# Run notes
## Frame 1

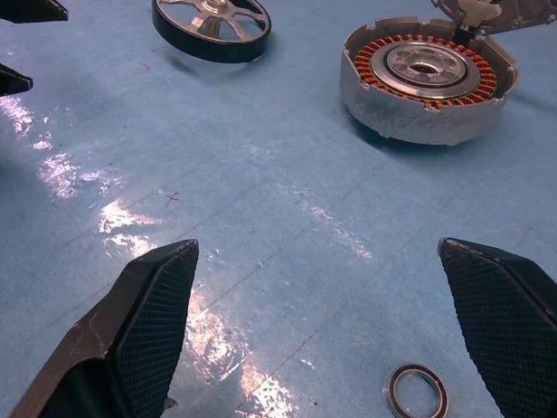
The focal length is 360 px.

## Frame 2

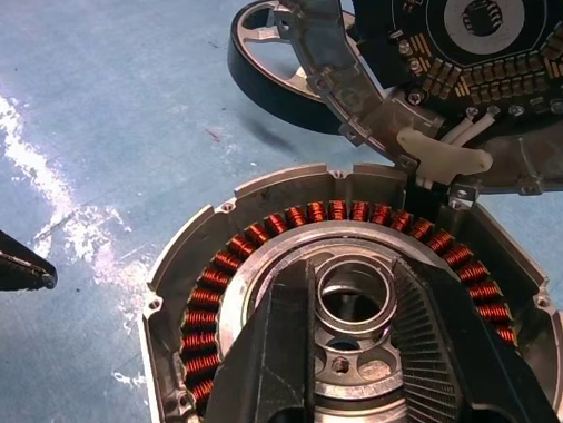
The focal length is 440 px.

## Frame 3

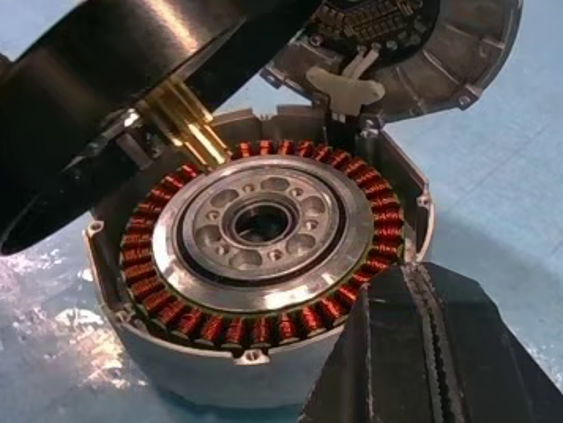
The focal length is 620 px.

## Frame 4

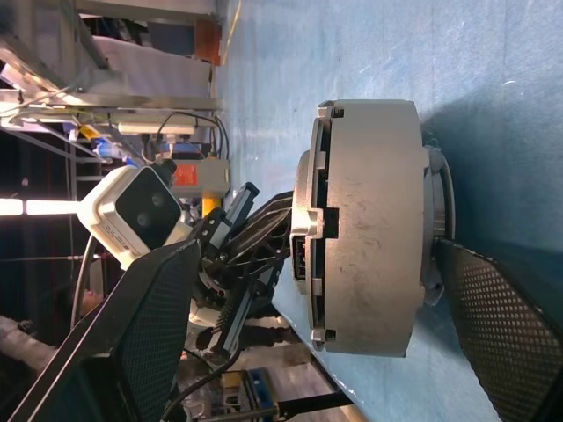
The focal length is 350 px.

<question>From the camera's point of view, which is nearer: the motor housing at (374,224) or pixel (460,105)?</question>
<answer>The motor housing at (374,224).</answer>
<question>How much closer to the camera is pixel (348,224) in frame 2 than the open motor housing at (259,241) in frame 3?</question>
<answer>6.4 cm.</answer>
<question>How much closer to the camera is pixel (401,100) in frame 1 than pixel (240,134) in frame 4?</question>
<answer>48.3 cm.</answer>
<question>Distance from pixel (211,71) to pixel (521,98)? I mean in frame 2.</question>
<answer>Roughly 19.0 cm.</answer>
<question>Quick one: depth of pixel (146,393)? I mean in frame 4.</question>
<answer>Roughly 6.7 cm.</answer>
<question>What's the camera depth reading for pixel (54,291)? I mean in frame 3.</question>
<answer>Roughly 21.6 cm.</answer>
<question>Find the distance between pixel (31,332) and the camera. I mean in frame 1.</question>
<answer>Roughly 14.6 cm.</answer>
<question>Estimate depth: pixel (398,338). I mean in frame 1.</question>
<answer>Roughly 15.4 cm.</answer>
